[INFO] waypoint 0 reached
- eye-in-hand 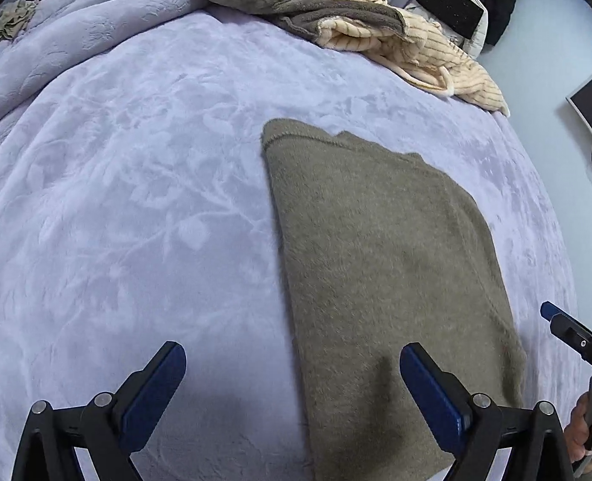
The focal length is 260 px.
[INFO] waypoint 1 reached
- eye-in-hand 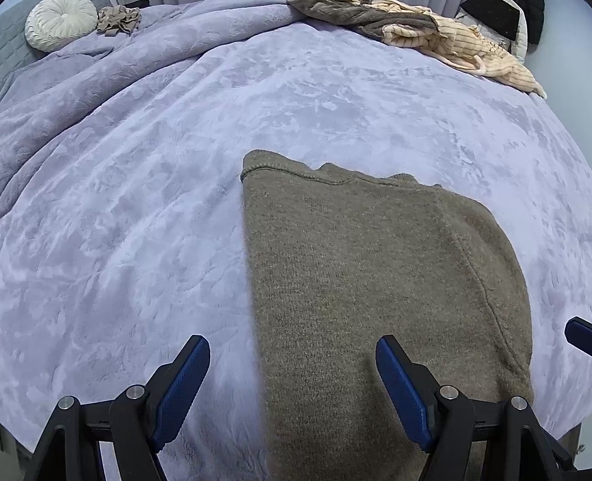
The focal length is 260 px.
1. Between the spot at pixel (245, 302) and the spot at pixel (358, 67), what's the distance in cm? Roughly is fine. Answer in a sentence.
The straight-line distance between the spot at pixel (245, 302) and the spot at pixel (358, 67) is 43 centimetres.
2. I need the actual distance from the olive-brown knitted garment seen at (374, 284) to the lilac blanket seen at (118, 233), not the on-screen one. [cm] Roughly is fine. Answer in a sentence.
The distance from the olive-brown knitted garment seen at (374, 284) to the lilac blanket seen at (118, 233) is 23 centimetres.
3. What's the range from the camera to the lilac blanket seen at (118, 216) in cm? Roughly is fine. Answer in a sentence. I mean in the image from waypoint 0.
Judging by eye, the lilac blanket seen at (118, 216) is 16 centimetres from the camera.
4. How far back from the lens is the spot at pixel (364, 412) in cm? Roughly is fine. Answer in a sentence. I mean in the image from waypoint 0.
From the lens, the spot at pixel (364, 412) is about 12 centimetres away.
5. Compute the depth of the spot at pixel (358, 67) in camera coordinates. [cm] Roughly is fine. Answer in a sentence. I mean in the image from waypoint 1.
The camera sees the spot at pixel (358, 67) at a depth of 39 centimetres.
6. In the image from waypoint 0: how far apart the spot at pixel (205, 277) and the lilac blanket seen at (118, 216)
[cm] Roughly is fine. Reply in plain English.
Straight-line distance, the spot at pixel (205, 277) to the lilac blanket seen at (118, 216): 8 centimetres.
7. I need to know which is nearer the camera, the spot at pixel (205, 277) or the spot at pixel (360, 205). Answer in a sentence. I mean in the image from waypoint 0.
Weighing the spot at pixel (205, 277) against the spot at pixel (360, 205) for camera distance, the nearer is the spot at pixel (205, 277).
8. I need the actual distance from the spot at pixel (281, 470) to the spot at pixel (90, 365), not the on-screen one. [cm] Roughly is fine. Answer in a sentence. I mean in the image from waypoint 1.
Measured point to point, the spot at pixel (281, 470) and the spot at pixel (90, 365) are 18 centimetres apart.
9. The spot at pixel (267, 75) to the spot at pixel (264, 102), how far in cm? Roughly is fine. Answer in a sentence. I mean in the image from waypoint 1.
Going straight from the spot at pixel (267, 75) to the spot at pixel (264, 102) covers 8 centimetres.
